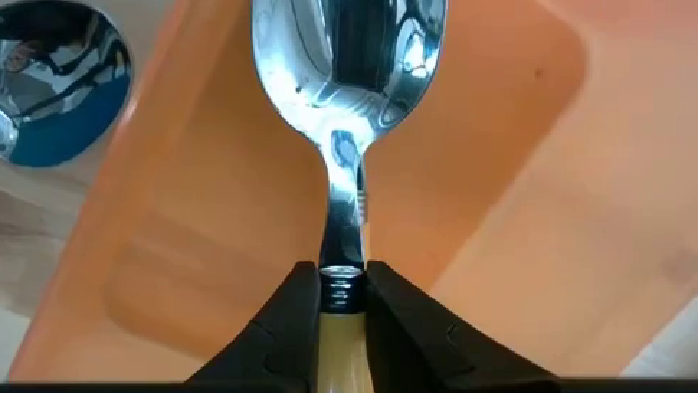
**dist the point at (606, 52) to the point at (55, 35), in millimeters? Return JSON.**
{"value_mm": 163}

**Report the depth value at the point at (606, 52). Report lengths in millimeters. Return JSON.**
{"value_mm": 159}

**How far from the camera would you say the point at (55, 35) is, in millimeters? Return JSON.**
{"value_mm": 108}

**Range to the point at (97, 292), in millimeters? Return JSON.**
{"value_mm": 157}

